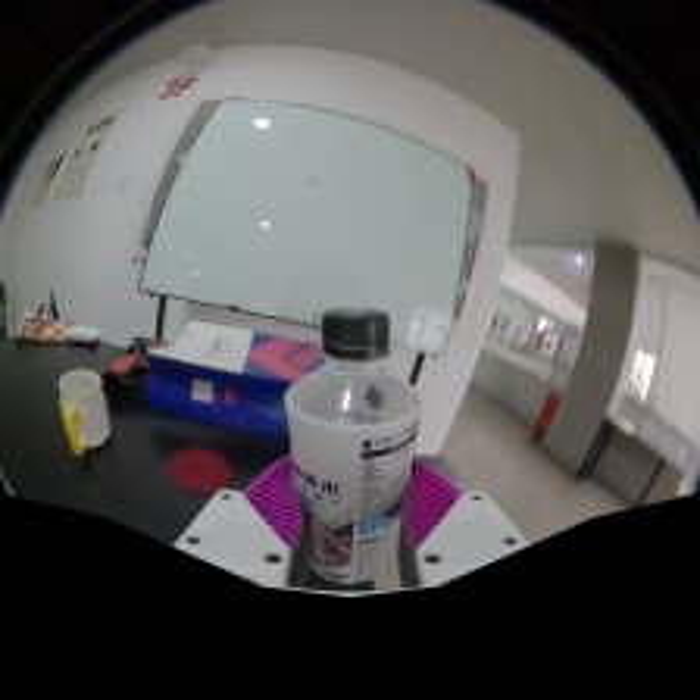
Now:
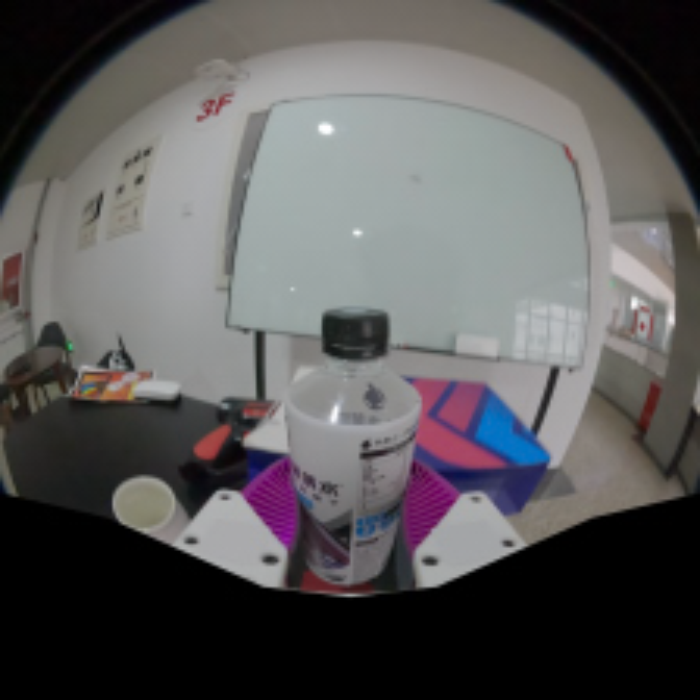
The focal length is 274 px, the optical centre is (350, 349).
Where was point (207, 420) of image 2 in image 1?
[119, 357]
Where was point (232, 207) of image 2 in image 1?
[161, 186]
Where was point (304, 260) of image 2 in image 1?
[209, 239]
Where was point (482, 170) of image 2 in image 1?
[375, 181]
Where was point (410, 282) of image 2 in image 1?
[291, 266]
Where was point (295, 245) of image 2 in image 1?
[204, 225]
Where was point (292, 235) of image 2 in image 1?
[204, 217]
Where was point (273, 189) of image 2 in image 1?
[199, 175]
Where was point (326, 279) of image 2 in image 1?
[223, 257]
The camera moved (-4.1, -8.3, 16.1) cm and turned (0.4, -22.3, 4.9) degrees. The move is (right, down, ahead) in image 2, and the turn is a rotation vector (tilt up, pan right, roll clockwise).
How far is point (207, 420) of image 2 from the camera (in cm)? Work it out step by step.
Match in image 1: (119, 357)
Lens distortion: too large to triangulate
Depth ~ 49.7 cm
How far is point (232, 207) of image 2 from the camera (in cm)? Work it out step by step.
Match in image 1: (161, 186)
Lens distortion: too large to triangulate
Depth ~ 113.7 cm
